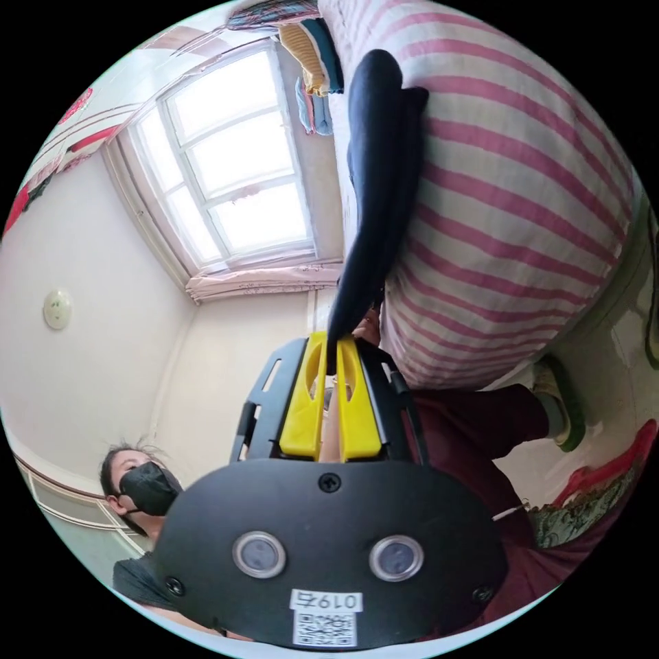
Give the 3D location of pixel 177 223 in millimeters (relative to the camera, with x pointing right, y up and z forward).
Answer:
(-2214, 1583, 1956)

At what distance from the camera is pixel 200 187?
1682 mm

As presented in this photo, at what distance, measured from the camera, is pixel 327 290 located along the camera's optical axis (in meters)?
2.849

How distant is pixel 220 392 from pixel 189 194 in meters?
2.697

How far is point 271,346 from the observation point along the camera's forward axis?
2517 mm

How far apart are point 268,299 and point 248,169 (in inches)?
76.92

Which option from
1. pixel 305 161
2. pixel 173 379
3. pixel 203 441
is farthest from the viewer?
pixel 173 379

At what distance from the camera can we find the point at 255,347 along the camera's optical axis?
2558 millimetres

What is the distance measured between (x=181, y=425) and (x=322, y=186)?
3.497m

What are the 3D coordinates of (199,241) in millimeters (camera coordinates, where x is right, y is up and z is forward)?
(-2061, 1442, 2384)

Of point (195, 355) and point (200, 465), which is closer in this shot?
point (200, 465)

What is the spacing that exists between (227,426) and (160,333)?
1.892 metres

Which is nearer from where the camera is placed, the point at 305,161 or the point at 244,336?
the point at 305,161

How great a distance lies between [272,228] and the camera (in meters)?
2.412

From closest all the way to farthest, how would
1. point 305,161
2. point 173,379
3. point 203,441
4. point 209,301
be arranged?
point 305,161, point 203,441, point 173,379, point 209,301

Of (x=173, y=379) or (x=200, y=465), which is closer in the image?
(x=200, y=465)

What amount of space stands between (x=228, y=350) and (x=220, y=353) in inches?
6.22

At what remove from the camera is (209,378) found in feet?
7.692

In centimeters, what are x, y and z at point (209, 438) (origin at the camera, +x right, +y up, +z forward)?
(-152.2, -130.7, 189.4)

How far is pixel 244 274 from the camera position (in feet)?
8.557

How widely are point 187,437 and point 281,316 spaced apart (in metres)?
2.203

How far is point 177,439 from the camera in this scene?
1.869 meters

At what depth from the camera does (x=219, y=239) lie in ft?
7.779
